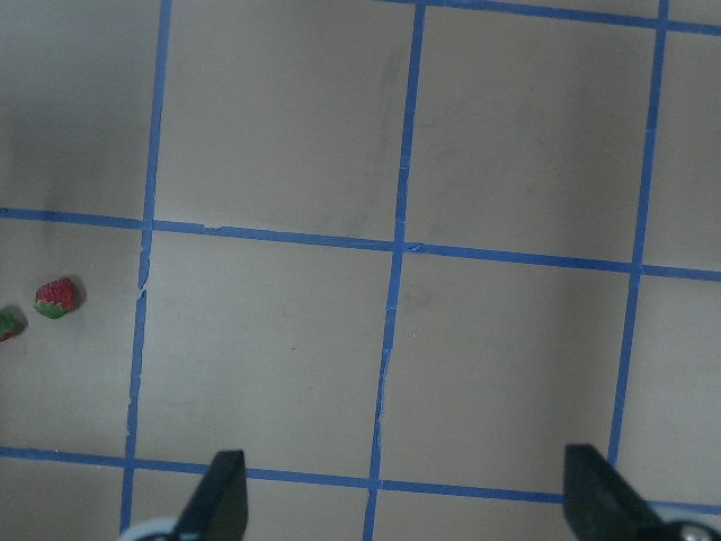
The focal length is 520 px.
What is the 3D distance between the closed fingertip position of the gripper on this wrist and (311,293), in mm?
359

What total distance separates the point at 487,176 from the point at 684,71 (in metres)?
0.216

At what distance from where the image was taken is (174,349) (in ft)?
1.682

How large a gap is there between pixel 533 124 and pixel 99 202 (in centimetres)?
42.6

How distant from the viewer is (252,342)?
1.685 ft

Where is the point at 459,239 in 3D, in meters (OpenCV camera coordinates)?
(0.095, -0.032, 0.511)

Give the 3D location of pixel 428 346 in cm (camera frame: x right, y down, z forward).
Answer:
(6.6, 7.3, 51.7)

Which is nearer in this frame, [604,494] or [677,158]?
[604,494]

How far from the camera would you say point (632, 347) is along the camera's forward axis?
1.704 ft

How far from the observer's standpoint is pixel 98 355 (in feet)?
1.679

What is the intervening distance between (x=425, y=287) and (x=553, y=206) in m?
0.148

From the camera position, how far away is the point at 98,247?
506 mm

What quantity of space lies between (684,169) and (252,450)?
507 millimetres

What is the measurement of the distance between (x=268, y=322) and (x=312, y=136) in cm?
18.5

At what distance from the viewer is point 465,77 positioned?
1.649 feet

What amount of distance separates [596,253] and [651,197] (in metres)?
0.076

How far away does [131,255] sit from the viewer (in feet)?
1.664

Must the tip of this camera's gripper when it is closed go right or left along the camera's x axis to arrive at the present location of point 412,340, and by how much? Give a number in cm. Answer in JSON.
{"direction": "right", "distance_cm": 3.8}

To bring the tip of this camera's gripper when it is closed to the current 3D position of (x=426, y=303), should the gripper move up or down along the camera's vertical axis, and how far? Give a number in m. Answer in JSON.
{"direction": "up", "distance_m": 0.027}

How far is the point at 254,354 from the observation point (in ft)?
1.687

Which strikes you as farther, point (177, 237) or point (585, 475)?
point (177, 237)

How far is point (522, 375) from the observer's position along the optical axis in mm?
519

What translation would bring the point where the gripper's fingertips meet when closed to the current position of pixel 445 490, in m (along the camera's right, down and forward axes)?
(0.072, 0.161, 0.364)

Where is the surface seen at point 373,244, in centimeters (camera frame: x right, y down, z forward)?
(1.1, -2.8, 51.0)
